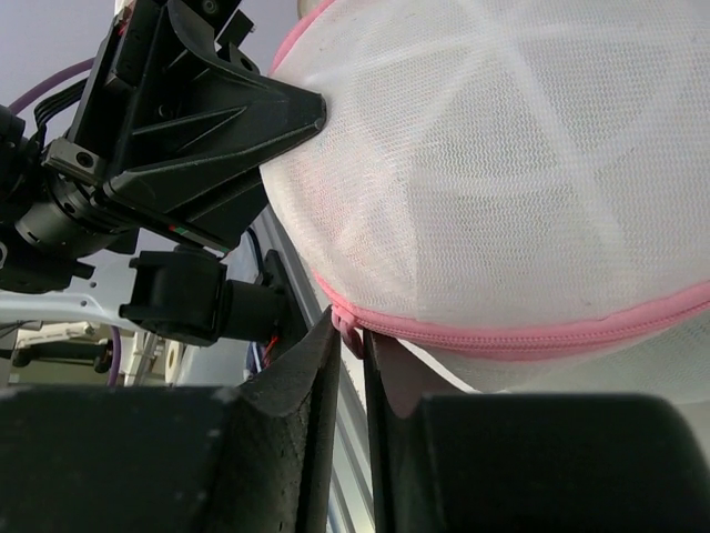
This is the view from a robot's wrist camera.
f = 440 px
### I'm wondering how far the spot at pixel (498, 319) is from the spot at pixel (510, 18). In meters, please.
It comes to 0.085 m.

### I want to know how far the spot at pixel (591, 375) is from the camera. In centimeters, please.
Approximately 18.7 cm.

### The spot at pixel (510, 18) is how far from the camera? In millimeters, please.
It's about 122 mm away.

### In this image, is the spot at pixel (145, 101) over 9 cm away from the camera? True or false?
True

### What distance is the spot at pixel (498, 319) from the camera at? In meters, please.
Depth: 0.110 m.

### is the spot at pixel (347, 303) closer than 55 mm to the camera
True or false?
False

